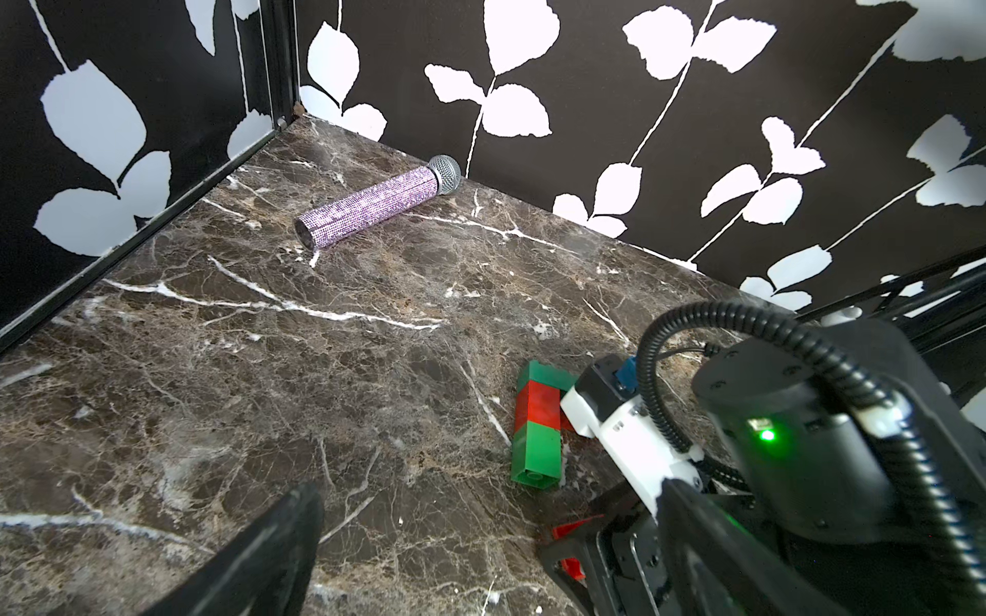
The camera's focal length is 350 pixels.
Q: How far away along the pointing direction is the microphone @ [344, 216] from the gripper fingertips?
A: Roughly 12.0 inches ahead of the tips.
Q: How much farther forward along the tool axis is the green brick @ [535, 467] than the fingertips?
A: The green brick @ [535, 467] is 4.9 inches ahead.
Q: How far does the green brick @ [535, 467] sit to either side of the jaws?
A: Just about 1.6 inches to the right.
